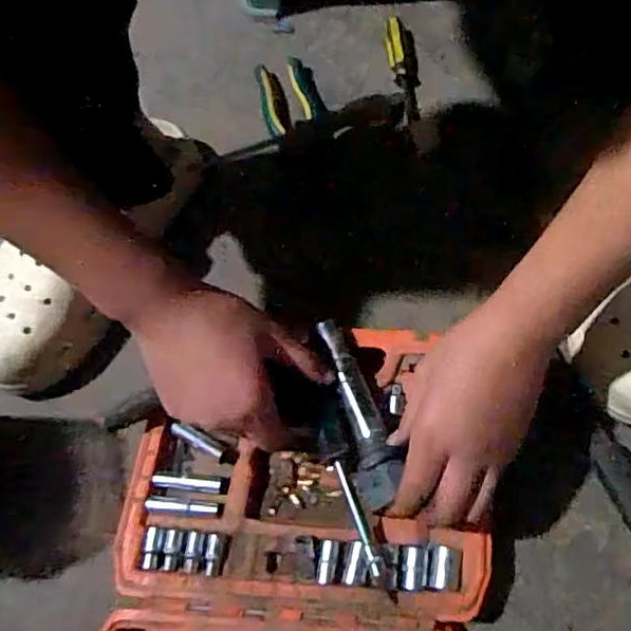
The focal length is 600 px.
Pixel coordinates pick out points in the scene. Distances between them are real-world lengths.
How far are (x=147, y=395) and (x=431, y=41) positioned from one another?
0.45 meters

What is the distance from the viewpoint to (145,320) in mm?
397

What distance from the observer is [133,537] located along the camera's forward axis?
1.474 ft

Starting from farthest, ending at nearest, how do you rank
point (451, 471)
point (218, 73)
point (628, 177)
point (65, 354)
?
point (218, 73), point (65, 354), point (451, 471), point (628, 177)

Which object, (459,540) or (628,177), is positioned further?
(459,540)

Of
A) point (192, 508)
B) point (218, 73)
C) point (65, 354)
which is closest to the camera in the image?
point (192, 508)

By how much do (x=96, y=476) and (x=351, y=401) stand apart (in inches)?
8.20

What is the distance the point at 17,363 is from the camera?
491 millimetres

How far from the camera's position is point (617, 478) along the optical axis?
1.369 feet

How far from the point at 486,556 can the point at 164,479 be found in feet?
0.76

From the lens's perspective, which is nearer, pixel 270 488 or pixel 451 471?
pixel 451 471

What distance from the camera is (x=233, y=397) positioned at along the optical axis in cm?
39.8

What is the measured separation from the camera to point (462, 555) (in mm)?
405

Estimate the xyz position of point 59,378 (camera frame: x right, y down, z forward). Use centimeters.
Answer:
(-19.1, 4.5, 51.9)

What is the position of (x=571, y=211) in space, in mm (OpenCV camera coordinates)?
(141, -57, 305)

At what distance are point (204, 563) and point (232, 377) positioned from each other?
134mm

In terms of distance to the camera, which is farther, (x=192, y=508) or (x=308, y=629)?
(x=192, y=508)

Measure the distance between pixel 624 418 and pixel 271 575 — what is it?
272mm

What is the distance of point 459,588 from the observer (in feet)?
1.30

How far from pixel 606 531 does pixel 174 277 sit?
0.34m

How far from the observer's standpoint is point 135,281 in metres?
0.38

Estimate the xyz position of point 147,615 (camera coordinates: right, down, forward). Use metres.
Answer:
(-0.101, 0.189, 0.432)

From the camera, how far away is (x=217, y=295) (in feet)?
1.29
